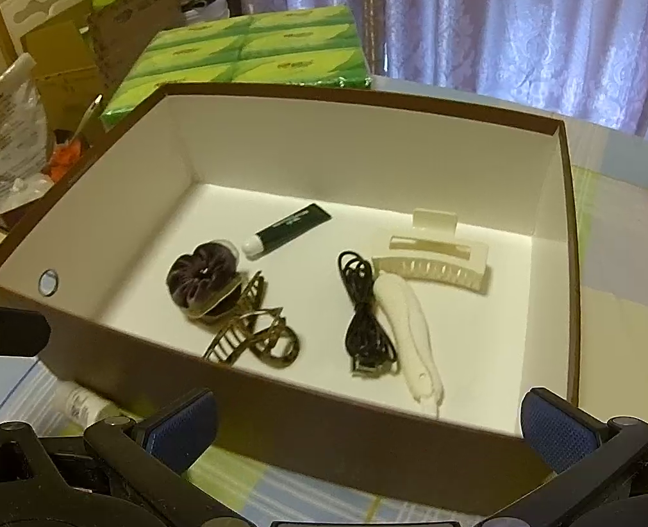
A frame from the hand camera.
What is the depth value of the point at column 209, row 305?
Approximately 0.327 m
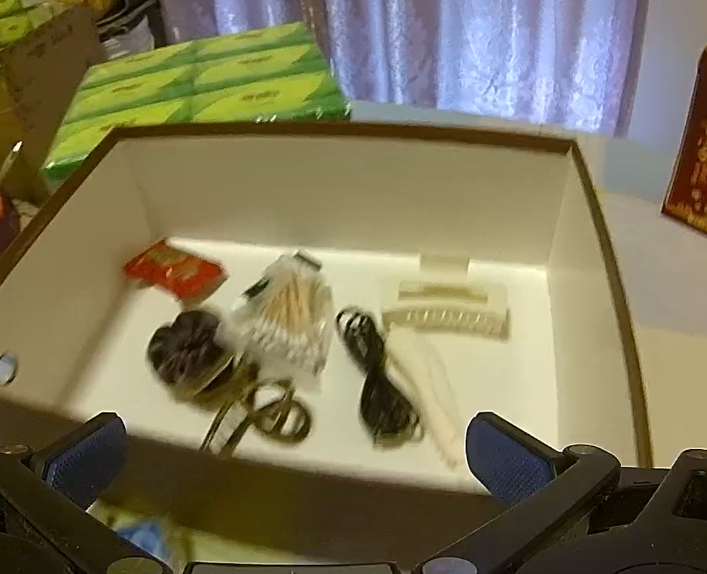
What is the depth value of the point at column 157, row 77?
Approximately 0.487 m
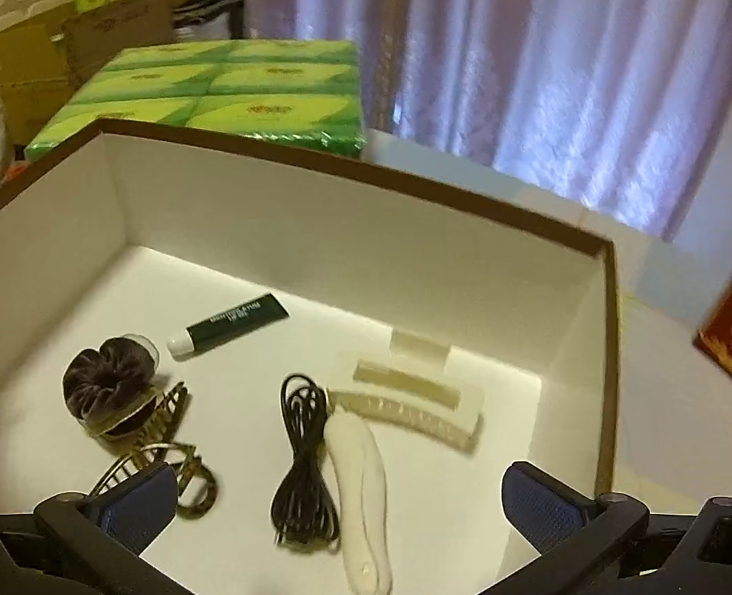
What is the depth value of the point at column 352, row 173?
Approximately 0.279 m
